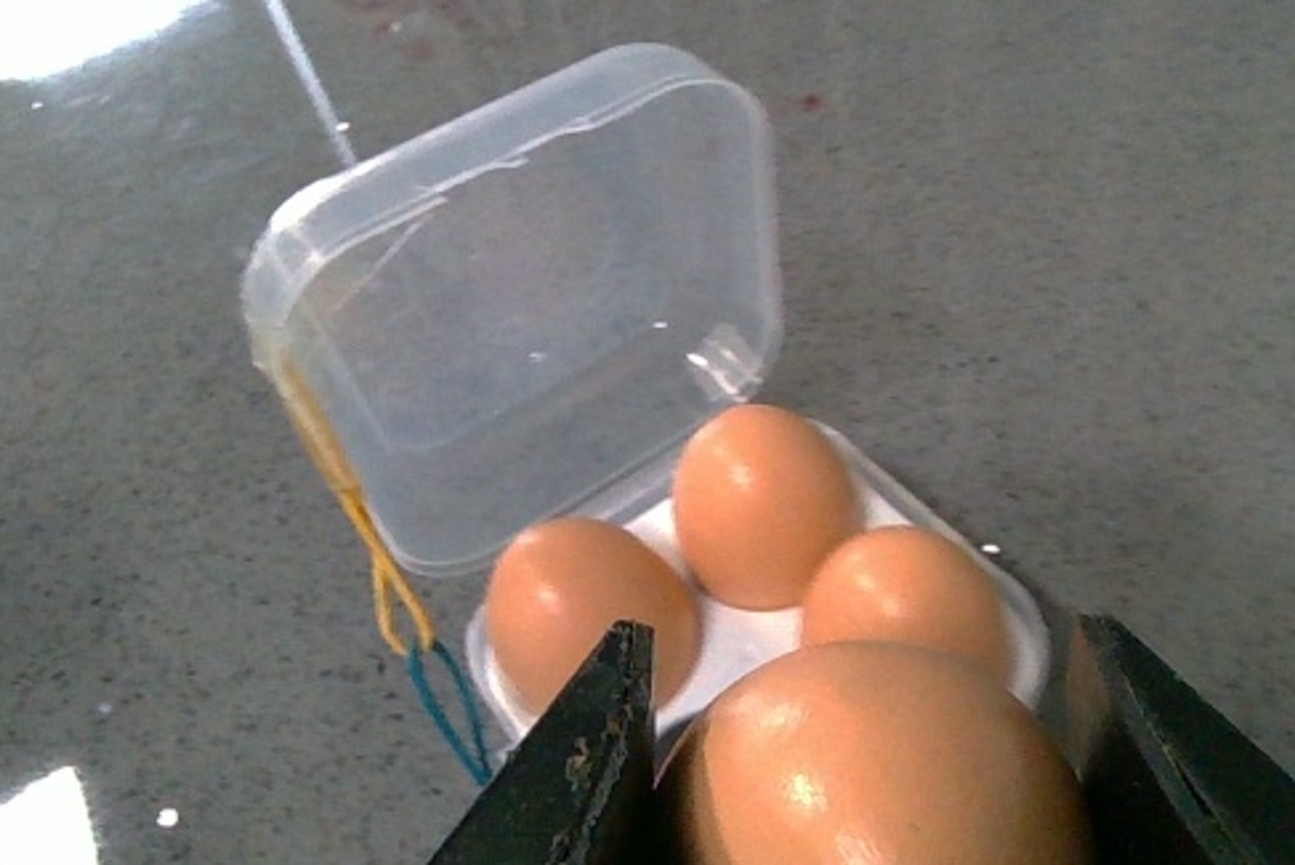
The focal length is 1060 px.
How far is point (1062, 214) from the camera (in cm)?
36.8
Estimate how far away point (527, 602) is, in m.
0.207
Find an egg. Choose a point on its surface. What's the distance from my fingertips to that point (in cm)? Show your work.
Where the fingertips would meet: pixel (835, 655), depth ~ 10.0 cm
Egg: pixel (876, 850), depth ~ 7.9 cm
Forward = object depth - fingertip depth = 7.9 - 10.0 = -2.1 cm
Right of the fingertips ~ 0.1 cm
Down from the fingertips ~ 1.0 cm
Straight-line distance = sqrt(forward**2 + right**2 + down**2) = sqrt((-2.1)**2 + 0.1**2 + 1.0**2) = 2.3 cm
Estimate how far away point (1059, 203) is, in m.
0.372
